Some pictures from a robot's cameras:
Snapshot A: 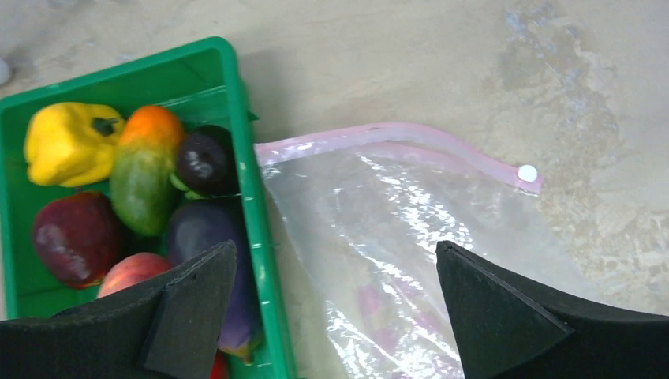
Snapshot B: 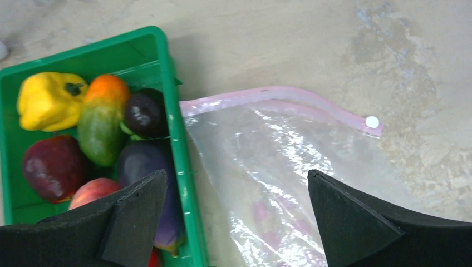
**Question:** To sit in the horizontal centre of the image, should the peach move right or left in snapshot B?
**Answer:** Right

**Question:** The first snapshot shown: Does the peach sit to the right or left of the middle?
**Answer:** Left

